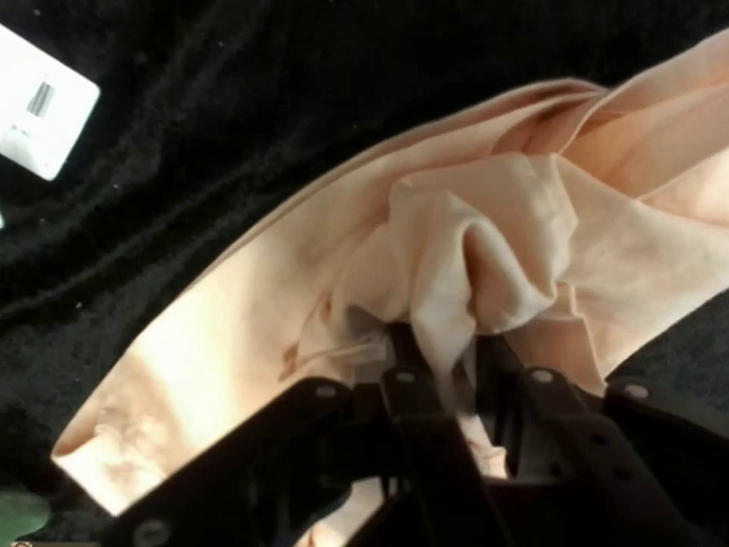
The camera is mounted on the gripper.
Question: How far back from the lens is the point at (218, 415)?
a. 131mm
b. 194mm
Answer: b.

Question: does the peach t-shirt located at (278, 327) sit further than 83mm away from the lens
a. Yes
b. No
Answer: a.

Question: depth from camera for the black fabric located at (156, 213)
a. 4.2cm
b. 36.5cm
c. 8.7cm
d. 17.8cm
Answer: d.

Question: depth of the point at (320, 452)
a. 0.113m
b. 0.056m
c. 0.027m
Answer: a.

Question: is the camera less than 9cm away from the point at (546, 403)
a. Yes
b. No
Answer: b.

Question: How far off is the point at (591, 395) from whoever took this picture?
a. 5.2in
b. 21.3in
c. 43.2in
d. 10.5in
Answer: a.

